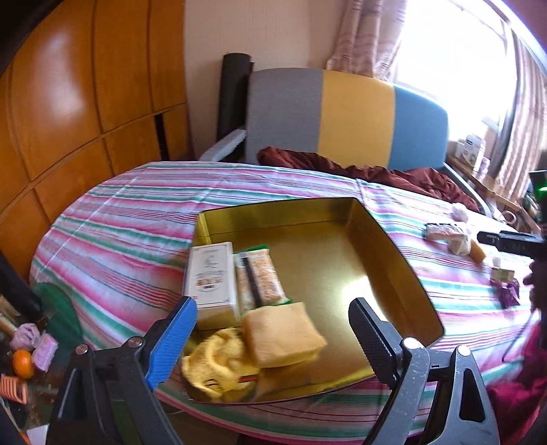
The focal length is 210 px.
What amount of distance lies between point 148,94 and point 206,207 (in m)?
0.910

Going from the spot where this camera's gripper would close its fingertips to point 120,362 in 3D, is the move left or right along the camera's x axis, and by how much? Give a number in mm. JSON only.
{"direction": "left", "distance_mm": 56}

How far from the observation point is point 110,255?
12.26 inches

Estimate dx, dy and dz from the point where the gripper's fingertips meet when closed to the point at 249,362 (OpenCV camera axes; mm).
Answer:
(-20, 74, 31)

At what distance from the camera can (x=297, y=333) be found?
7.17 inches

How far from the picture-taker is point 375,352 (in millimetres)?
72

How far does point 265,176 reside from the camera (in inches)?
20.65

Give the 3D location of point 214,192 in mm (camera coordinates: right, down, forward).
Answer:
(-134, -106, 465)

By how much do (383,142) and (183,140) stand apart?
1200 mm

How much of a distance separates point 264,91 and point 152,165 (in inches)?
26.32

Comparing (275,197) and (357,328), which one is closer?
(357,328)

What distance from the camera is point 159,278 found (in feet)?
0.924

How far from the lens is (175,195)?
46.6cm

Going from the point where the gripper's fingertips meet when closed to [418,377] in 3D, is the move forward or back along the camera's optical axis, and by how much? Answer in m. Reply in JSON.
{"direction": "back", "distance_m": 0.085}

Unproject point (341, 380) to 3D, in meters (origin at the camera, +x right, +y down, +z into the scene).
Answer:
(0.075, 0.153, 0.180)

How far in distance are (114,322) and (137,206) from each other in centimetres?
31.5

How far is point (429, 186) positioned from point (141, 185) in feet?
3.178

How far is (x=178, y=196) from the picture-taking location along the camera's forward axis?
460 mm

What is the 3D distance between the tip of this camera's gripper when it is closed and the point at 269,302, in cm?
11.0

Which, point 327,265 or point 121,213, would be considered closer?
point 327,265

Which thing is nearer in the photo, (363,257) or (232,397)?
(232,397)

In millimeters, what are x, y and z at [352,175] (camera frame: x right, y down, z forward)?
(233, -183, 560)

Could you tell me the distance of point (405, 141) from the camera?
837 mm

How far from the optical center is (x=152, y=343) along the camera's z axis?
0.066m

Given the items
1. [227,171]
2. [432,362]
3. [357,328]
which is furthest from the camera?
[227,171]

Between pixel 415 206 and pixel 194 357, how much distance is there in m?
0.559

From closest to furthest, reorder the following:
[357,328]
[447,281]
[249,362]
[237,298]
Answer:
[357,328] → [249,362] → [237,298] → [447,281]
